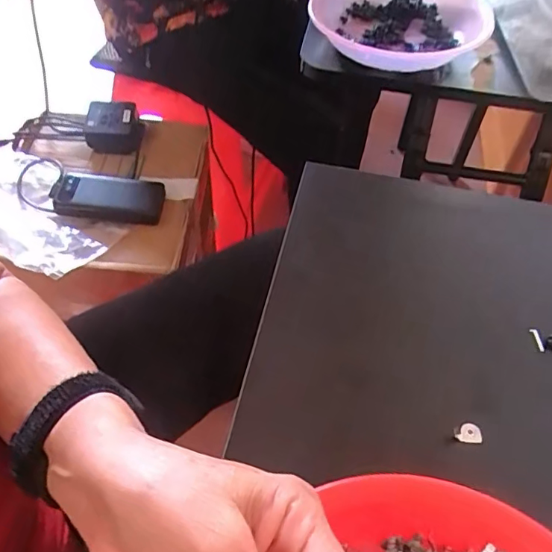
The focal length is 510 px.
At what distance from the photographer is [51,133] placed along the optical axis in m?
0.823

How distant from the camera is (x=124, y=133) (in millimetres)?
806

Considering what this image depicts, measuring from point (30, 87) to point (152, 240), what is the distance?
1570 mm

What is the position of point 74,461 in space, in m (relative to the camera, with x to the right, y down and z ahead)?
(-0.085, 0.078, 0.215)

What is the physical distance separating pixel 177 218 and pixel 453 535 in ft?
1.990

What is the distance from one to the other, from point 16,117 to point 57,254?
163.5cm

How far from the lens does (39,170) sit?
0.791 metres

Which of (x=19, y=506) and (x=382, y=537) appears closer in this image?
(x=382, y=537)

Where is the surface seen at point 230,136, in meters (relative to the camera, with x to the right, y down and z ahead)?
(-0.085, -0.259, 0.951)

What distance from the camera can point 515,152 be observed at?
65.07 inches

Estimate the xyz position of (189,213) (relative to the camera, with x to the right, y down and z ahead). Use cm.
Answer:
(-13.1, -9.5, 77.9)

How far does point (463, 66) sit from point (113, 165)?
1.804 feet

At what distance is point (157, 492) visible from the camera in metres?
0.189

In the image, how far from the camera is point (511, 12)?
0.633 meters

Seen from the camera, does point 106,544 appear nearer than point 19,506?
Yes

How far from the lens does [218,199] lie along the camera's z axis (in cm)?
104.6

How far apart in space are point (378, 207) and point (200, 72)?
0.630m

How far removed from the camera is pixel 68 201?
0.742 metres

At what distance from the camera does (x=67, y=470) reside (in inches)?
8.68

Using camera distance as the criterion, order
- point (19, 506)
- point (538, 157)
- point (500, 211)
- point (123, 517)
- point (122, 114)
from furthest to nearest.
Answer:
point (122, 114)
point (538, 157)
point (500, 211)
point (19, 506)
point (123, 517)

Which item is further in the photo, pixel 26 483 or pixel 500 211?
pixel 500 211

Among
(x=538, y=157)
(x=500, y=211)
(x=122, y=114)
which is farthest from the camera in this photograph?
(x=122, y=114)

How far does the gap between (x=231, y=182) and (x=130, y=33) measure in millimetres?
321
